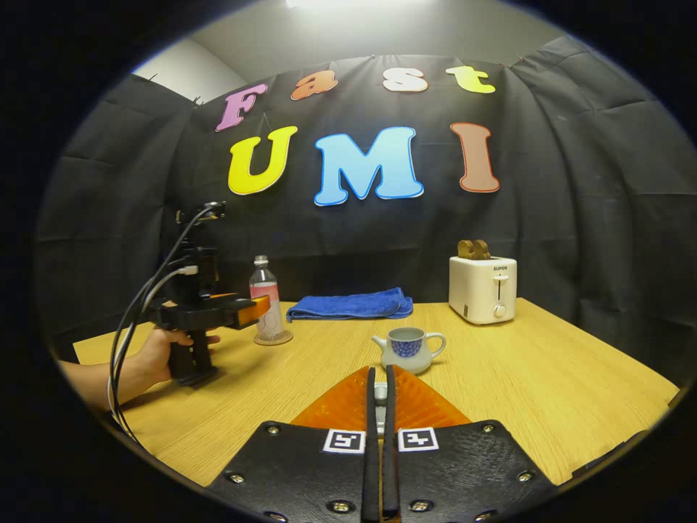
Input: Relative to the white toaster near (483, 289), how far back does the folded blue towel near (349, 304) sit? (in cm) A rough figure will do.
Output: 21 cm.
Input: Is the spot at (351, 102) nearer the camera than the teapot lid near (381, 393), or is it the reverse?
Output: The teapot lid near (381, 393).
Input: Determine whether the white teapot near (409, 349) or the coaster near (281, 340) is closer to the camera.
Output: The white teapot.
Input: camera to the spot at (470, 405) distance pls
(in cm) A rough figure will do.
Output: 20 cm.
